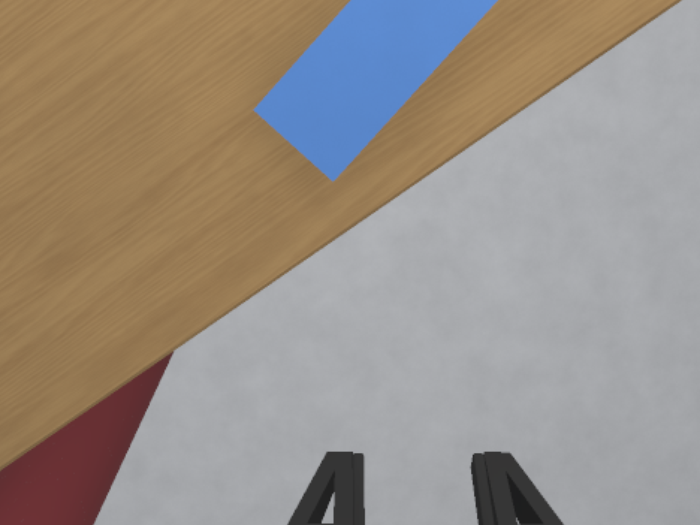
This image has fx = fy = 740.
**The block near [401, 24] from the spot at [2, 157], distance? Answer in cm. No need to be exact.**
That's roughly 21 cm.

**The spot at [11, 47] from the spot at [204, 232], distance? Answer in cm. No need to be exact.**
That's roughly 13 cm.

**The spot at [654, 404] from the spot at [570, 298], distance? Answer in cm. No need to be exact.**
That's roughly 25 cm.

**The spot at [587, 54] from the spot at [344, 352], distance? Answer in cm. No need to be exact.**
That's roughly 90 cm.

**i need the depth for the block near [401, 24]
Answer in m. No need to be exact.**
Approximately 0.33 m.

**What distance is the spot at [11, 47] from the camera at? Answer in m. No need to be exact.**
The depth is 0.36 m.

